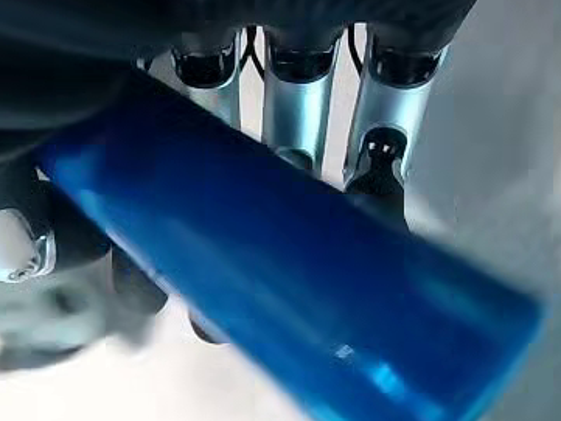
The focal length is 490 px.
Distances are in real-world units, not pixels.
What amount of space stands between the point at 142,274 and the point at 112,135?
3.0 cm

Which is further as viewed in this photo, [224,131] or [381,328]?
[224,131]

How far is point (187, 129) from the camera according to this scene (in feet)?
0.330

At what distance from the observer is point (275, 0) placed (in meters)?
0.073

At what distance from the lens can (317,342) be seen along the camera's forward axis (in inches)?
2.98

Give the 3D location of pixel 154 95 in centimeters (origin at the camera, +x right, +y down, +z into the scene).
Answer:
(-2.6, -2.4, 10.6)

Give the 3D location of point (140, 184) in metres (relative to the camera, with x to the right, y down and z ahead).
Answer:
(-0.027, -0.005, 0.096)

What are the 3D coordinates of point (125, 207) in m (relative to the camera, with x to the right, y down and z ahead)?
(-0.031, -0.001, 0.096)

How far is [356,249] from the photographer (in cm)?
8.5

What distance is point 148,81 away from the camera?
4.27 inches

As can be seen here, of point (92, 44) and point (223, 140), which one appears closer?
point (92, 44)

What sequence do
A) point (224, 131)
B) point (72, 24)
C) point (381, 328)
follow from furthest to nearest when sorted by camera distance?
point (224, 131) → point (381, 328) → point (72, 24)

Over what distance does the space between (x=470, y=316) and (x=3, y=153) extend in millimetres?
72

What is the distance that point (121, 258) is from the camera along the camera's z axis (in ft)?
0.357

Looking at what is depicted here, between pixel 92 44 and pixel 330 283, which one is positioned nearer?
pixel 92 44

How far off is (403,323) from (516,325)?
0.017 metres

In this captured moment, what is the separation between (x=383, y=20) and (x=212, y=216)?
4.2 centimetres

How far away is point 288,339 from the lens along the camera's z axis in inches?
3.06

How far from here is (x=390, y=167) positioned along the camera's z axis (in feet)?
0.450

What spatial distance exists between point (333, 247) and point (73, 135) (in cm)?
5.8

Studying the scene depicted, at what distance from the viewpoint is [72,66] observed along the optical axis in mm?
63

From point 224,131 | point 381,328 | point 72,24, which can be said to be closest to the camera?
point 72,24

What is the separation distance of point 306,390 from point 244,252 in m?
0.026
